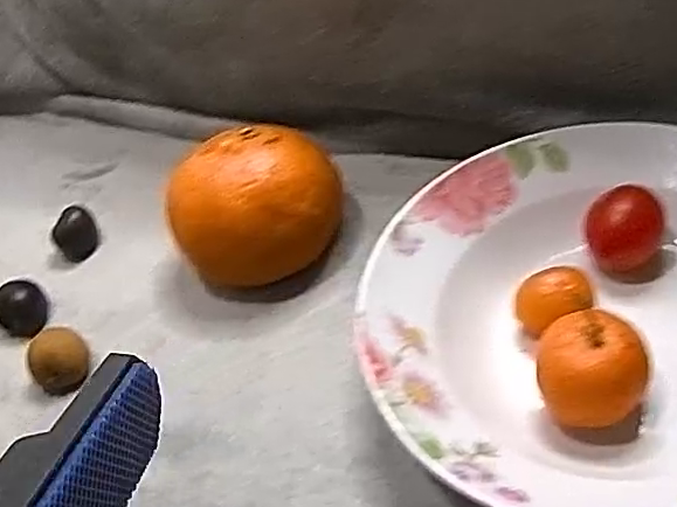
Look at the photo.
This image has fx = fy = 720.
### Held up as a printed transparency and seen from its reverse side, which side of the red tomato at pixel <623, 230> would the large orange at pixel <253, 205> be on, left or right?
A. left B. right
B

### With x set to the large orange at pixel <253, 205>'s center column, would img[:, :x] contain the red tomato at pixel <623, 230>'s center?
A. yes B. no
B

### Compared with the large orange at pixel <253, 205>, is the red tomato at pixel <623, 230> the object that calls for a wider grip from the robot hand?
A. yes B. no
B

